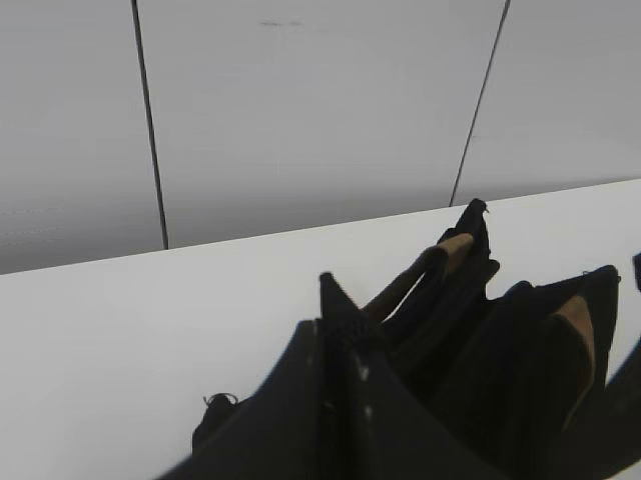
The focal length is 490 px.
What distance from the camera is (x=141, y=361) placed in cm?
42.5

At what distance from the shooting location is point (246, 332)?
1.497 ft

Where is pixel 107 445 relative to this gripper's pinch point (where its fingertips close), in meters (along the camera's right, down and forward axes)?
(-0.160, 0.128, 0.242)

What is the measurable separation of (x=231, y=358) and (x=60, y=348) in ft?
0.490

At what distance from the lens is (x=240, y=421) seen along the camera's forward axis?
76 mm

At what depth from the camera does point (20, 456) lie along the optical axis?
35.1 centimetres

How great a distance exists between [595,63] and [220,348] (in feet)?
1.961

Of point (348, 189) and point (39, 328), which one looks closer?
point (39, 328)

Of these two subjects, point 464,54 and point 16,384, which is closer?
point 16,384

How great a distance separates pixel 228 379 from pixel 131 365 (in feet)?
0.276

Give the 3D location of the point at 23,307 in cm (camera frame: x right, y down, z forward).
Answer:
(-28.6, 7.8, 47.3)

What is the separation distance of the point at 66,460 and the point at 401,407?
0.361m

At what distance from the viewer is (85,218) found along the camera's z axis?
56.2 cm

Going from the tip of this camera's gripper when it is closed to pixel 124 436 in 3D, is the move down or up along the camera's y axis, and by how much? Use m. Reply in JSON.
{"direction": "down", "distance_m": 0.124}

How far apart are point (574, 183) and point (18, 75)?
758mm

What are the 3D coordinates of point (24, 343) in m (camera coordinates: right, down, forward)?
(-0.263, 0.103, 0.436)

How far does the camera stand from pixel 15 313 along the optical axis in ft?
1.530

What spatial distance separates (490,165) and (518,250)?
17.5 centimetres

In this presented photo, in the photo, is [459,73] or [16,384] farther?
[459,73]

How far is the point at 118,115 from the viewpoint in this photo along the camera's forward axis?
503mm

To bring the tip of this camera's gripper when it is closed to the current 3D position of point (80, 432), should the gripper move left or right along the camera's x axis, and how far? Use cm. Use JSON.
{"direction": "left", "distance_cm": 18.3}

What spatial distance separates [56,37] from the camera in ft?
1.462

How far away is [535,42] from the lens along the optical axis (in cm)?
61.0

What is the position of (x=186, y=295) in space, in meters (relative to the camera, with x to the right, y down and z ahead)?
(-0.138, 0.070, 0.495)

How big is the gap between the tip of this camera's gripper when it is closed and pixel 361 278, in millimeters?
410
